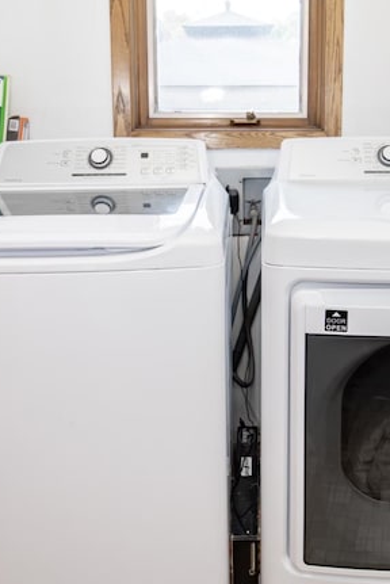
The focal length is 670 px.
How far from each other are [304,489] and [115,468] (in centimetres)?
37

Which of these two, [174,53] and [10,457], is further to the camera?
[174,53]

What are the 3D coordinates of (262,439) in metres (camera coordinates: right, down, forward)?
(0.13, 0.28, 1.37)

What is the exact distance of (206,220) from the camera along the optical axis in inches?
52.5

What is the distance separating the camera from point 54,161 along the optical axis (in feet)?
6.27

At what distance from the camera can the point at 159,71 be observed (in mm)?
2257

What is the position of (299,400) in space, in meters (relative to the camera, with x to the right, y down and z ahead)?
(0.20, 0.20, 1.32)

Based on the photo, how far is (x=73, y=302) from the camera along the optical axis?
1.26 metres

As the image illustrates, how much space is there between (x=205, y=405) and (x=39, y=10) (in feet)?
4.78

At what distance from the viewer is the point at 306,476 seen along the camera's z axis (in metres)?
1.37

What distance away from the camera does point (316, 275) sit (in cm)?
123

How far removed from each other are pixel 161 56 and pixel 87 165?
59 centimetres

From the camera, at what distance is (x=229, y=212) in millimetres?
1805

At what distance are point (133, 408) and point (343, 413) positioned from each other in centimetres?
40

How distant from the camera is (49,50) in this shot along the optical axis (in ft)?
7.04

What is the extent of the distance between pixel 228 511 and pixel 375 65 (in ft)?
4.72

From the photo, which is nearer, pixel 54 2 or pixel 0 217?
pixel 0 217

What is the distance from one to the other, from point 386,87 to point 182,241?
4.14 feet

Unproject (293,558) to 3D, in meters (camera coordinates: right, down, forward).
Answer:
(0.20, 0.53, 1.44)

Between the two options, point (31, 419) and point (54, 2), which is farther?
point (54, 2)

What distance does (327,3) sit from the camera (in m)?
2.07
